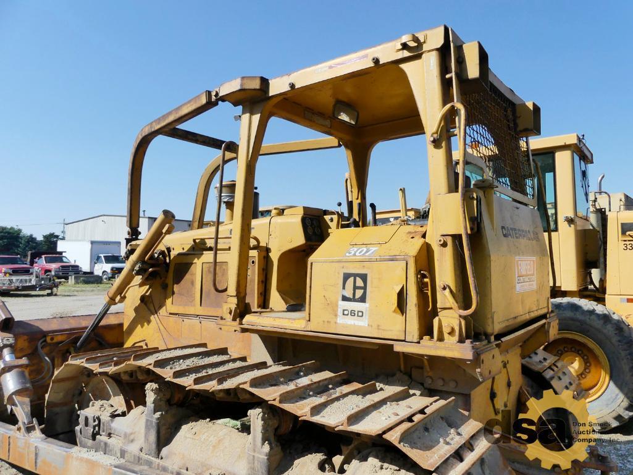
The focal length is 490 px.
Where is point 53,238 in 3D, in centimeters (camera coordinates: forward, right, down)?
(6006, -3212, 8)

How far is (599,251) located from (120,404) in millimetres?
6198

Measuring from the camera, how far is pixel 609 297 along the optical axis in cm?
642

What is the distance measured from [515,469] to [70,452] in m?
3.22

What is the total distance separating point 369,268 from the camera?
2.93 meters

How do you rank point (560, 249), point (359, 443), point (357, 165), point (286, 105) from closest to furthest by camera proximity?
point (359, 443) → point (286, 105) → point (357, 165) → point (560, 249)

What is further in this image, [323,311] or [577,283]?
[577,283]

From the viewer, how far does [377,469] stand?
251cm

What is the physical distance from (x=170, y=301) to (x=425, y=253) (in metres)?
2.75

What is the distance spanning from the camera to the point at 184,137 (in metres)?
4.96

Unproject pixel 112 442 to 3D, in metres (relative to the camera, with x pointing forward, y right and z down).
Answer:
(3.90, -1.61, 1.62)

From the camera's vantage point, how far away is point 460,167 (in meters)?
2.53

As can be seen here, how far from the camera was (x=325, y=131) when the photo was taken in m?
4.49

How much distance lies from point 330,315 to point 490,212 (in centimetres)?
115

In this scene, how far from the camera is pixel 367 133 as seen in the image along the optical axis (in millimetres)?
4805

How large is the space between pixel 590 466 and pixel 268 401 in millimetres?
2217

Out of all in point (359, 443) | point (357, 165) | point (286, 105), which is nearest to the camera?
point (359, 443)

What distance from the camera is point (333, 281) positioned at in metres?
3.07

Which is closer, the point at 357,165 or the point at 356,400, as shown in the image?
the point at 356,400

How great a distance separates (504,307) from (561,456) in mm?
1225

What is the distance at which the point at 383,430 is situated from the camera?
7.71 ft

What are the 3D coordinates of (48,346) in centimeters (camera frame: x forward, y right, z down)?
(493, -269, 109)
